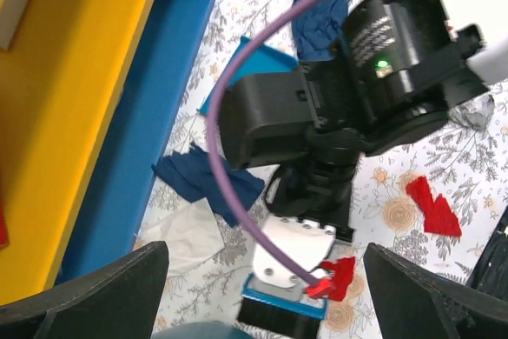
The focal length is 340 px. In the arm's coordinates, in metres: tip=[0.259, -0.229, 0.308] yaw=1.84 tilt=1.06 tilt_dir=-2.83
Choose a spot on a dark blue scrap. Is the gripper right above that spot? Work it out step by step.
Dark blue scrap: pixel (186, 171)
Spot straight below the gripper: (275, 257)
Error right in the picture ≈ -0.132 m
Error up in the picture ≈ 0.122 m
Picture right, in the arm's axes = (cos(yaw), sin(yaw)) = (cos(1.84), sin(1.84)) = (-0.266, 0.964)
Picture up, in the arm's axes = (-sin(yaw), cos(yaw)) = (-0.964, -0.266)
Move = error right * picture right + error up * picture up = -0.132 * (-0.266, 0.964) + 0.122 * (-0.964, -0.266) = (-0.082, -0.160) m
Target = tip + move = (0.259, -0.229) + (-0.082, -0.160) = (0.177, -0.389) m
Length of the move = sqrt((-0.082)^2 + (-0.160)^2) = 0.180 m
Lined up (within 0.02 m)? 0.180 >= 0.02, so no
